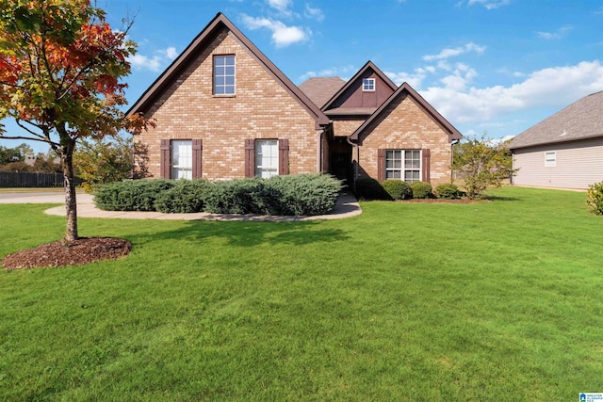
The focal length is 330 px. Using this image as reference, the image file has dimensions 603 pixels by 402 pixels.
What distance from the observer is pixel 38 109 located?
5.33 m

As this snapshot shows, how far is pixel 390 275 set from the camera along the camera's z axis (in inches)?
182

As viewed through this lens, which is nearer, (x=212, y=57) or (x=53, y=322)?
(x=53, y=322)

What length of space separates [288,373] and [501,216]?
1025cm

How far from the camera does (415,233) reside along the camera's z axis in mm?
7418

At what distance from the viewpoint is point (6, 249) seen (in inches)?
236

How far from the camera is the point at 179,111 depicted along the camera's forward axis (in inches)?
546

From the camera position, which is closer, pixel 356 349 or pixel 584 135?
pixel 356 349

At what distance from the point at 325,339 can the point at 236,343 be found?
2.61ft

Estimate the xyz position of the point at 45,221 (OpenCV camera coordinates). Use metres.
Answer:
(-7.14, 0.58, 9.09)

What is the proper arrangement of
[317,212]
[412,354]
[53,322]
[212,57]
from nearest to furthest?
[412,354] < [53,322] < [317,212] < [212,57]

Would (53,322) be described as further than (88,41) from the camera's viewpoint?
No

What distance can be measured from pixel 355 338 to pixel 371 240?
3917 millimetres

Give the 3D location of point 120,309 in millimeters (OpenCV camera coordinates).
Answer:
(-1954, 1167, 3508)

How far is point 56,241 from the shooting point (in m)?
6.31

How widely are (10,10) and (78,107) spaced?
146 cm

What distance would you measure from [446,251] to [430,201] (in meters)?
10.0

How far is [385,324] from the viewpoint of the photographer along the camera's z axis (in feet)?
10.5

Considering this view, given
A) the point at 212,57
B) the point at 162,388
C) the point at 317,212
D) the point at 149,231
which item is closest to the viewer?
the point at 162,388

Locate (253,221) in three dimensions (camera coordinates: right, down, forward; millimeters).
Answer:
(-1338, 583, 9156)

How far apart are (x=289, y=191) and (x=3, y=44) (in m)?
7.15

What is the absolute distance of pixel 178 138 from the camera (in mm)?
13898

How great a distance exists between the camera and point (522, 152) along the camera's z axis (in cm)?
2945
